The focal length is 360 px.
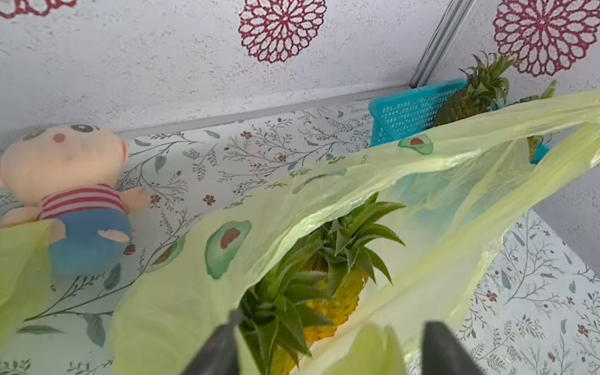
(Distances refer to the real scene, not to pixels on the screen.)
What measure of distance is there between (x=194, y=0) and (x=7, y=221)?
1.020ft

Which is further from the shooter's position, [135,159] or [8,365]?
[135,159]

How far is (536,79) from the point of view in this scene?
0.704 m

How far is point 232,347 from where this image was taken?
0.310 ft

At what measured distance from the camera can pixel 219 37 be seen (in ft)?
1.781

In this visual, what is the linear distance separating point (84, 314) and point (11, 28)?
11.60 inches

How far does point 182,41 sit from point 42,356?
37.0 centimetres

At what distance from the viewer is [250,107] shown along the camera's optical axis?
2.282 ft

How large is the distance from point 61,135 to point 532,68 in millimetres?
830

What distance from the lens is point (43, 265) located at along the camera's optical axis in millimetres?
368

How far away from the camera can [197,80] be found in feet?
1.909

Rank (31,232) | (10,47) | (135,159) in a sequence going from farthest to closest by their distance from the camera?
(135,159)
(10,47)
(31,232)

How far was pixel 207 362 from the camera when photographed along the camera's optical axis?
0.282 ft

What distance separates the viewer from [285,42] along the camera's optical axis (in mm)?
615

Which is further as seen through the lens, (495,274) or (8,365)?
(495,274)

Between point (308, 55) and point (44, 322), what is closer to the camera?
point (44, 322)

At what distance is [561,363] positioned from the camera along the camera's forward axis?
0.519 m

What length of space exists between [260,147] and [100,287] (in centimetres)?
28.7

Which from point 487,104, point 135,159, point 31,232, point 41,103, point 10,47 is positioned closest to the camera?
point 31,232

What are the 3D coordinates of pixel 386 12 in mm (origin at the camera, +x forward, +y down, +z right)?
(687, -334, 176)

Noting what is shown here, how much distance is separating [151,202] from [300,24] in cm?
35.1

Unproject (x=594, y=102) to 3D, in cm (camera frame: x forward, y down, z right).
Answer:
(20.8, -5.0, 18.9)

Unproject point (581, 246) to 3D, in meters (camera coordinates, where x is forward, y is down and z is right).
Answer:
(0.726, 0.117, 0.597)
